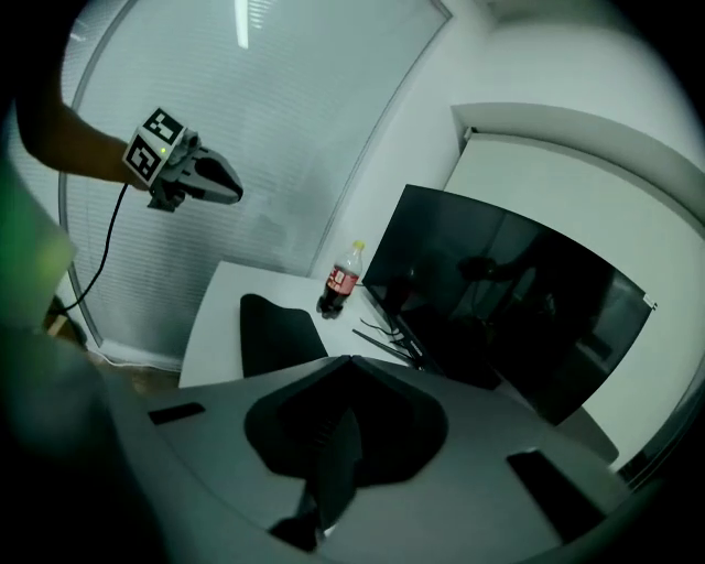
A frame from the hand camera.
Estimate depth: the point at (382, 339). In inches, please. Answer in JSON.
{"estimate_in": 21.3}
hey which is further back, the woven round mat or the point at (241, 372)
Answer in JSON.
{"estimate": null}
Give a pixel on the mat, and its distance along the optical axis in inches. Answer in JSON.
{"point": [275, 337], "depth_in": 14.0}
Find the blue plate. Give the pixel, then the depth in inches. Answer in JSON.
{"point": null, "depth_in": null}
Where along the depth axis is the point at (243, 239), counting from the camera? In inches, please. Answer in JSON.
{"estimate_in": 20.4}
